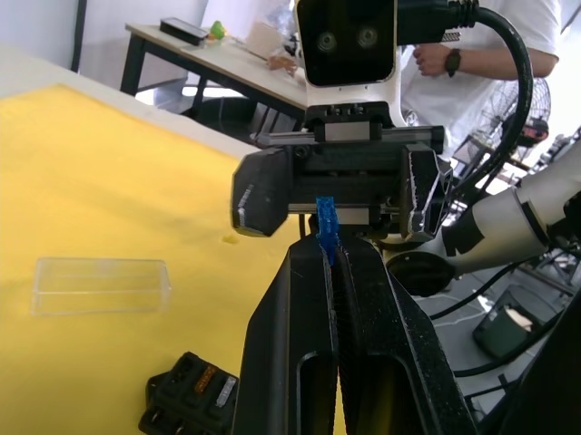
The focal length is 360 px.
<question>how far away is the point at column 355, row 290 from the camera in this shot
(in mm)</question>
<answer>68 mm</answer>
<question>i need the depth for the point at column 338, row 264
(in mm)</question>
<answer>78 mm</answer>
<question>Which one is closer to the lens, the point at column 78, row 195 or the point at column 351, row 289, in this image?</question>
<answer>The point at column 351, row 289</answer>
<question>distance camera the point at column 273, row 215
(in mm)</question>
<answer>133 mm</answer>
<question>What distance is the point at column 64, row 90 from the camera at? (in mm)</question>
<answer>552 mm</answer>
